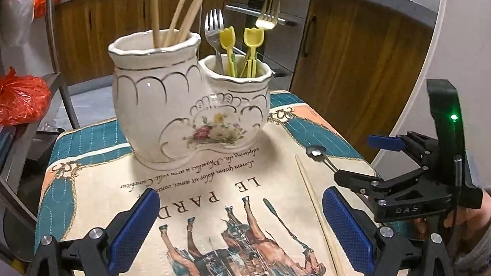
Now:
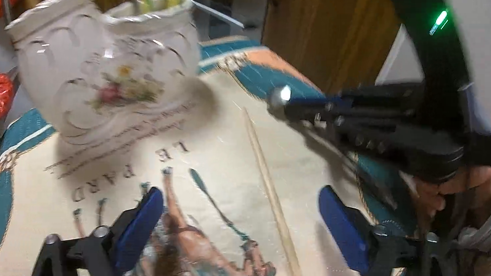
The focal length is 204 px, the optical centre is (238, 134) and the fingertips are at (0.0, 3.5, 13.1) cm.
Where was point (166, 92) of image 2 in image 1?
[244, 138]
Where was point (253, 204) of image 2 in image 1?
[309, 224]
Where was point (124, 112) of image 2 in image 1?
[202, 148]
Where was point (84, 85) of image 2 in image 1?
[187, 124]
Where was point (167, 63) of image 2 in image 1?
[252, 117]
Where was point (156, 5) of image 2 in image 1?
[235, 62]
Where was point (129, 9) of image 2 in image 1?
[213, 61]
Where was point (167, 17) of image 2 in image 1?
[258, 82]
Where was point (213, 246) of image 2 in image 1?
[284, 252]
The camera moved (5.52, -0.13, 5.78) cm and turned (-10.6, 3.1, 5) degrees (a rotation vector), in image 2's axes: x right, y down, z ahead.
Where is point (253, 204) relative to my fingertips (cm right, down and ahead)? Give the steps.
Match in image 1: (309, 224)
Lens distortion: too large to triangulate
Estimated depth ≈ 13.8 cm
Right of the camera ≈ 1.0 cm
Down from the camera ≈ 4.9 cm
Offset = (right, down, depth) - fingertips = (1.0, 4.9, 13.8) - (0.0, 3.5, 13.1) = (1.0, 1.4, 0.7) cm
If I closed now, would that point be between the fingertips? maybe
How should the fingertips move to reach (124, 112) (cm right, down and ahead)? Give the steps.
Match in image 1: (202, 148)
Lens distortion: too large to triangulate
Estimated depth ≈ 17.3 cm
Right of the camera ≈ -11.0 cm
Down from the camera ≈ -2.2 cm
Offset = (right, down, depth) - fingertips = (-11.0, -2.2, 17.3) - (0.0, 3.5, 13.1) = (-11.0, -5.7, 4.2) cm
If I closed now, would that point be between the fingertips? no
